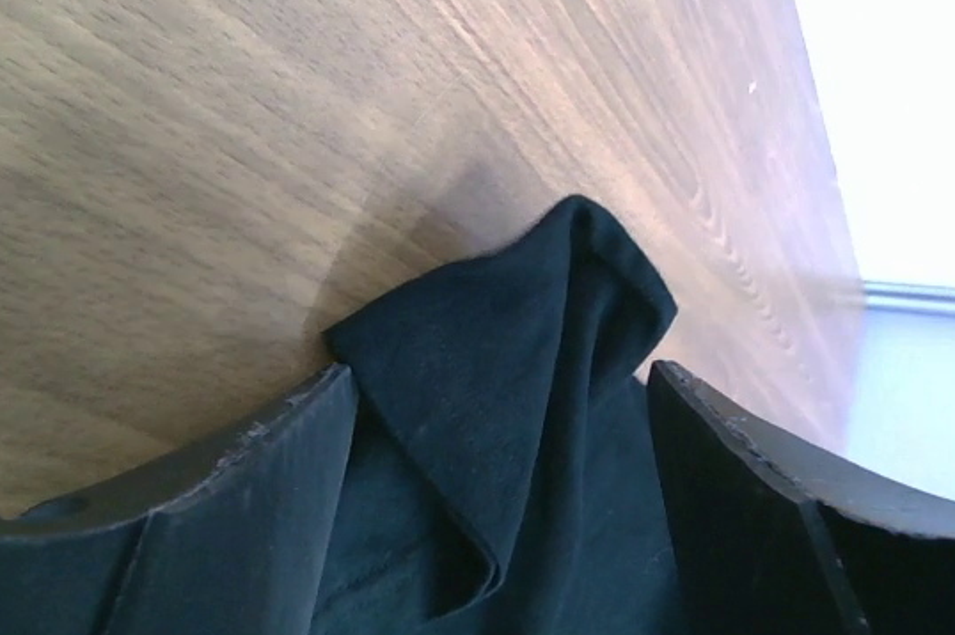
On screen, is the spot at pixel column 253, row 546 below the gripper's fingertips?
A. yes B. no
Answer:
A.
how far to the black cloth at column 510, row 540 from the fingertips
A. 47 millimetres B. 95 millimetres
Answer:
A.
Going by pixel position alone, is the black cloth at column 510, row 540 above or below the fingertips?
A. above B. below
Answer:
B.
